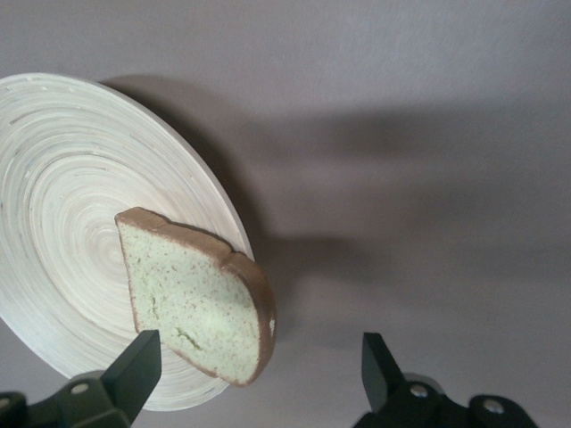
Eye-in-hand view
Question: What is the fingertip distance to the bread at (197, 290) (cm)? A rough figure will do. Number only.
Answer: 10

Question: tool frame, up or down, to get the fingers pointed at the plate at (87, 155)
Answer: up

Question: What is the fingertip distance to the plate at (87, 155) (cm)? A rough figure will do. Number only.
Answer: 22

